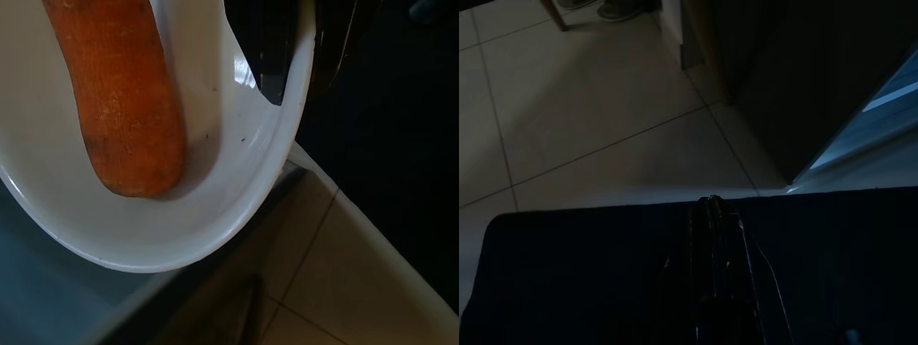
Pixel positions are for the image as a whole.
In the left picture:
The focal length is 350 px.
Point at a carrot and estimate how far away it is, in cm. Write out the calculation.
Location: (110, 68)
Edge pixels: (68, 67), (160, 39)
Apparent size = √((160 - 68)² + (67 - 39)²) = 96 px
Actual size ≈ 3.2 cm
Distance from the camera = focal length × actual size / apparent size = 350 × 3.2 / 96 = 11.7 cm
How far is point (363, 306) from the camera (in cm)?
77.6
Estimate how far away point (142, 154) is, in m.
0.119
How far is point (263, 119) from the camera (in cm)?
11.2
